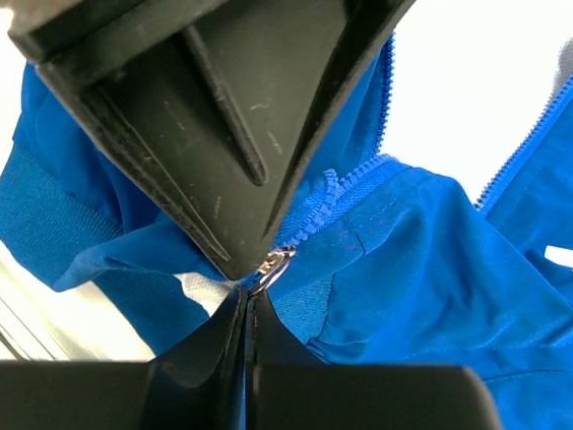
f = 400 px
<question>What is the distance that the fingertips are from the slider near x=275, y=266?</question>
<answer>16 mm</answer>
